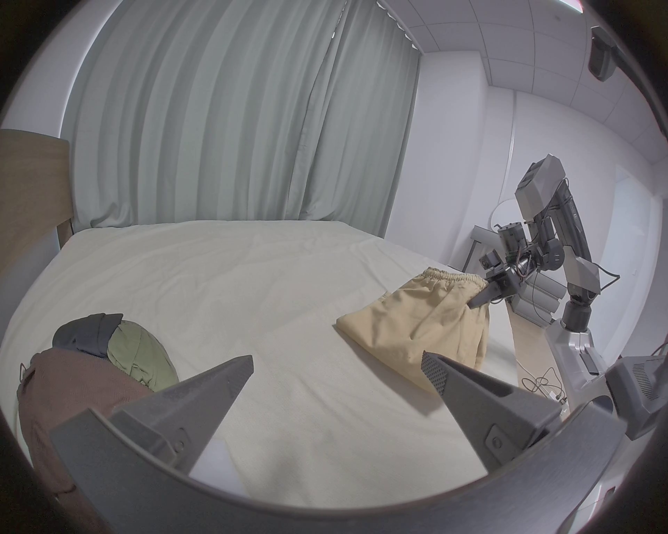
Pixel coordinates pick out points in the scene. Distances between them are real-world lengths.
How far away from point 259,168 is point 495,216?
8.910 ft

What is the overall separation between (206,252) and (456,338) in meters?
0.721

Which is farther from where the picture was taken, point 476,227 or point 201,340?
point 476,227

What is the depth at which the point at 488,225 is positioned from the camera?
1901mm

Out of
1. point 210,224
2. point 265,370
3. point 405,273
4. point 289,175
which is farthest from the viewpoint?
point 289,175

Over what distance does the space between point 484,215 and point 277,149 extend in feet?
8.244

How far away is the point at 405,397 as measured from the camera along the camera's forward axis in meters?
0.241

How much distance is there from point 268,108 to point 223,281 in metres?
1.119

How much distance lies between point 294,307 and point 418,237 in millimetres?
2154

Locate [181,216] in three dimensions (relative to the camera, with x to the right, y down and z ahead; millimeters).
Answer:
(-877, -294, 821)

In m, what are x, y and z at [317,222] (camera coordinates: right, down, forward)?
(-0.131, -0.365, 1.434)

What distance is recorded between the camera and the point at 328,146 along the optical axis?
1.260m

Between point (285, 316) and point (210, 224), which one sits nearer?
point (285, 316)

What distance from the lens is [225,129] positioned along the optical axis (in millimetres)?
768

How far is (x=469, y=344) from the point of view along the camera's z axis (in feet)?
0.782

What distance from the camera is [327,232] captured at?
1.178m

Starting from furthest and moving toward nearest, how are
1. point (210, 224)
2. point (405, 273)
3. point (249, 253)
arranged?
point (210, 224) → point (405, 273) → point (249, 253)

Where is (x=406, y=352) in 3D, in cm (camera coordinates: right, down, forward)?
(11.4, 13.3, 25.6)

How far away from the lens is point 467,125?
1.467 meters

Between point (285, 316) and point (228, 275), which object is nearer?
point (285, 316)

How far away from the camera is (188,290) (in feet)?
1.137

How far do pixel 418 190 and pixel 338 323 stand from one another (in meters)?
2.177

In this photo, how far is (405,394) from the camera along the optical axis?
245 millimetres
